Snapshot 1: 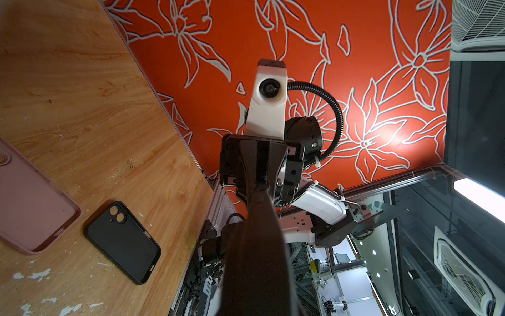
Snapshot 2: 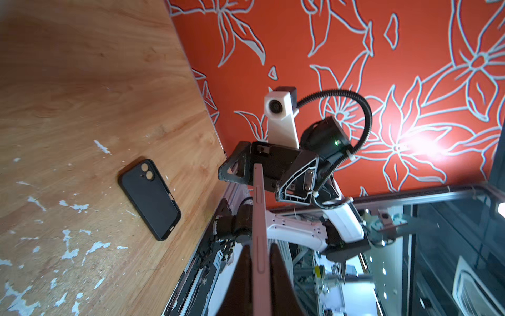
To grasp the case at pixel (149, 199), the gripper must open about seven centimetres.
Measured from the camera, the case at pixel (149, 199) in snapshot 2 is thirty-five centimetres away.
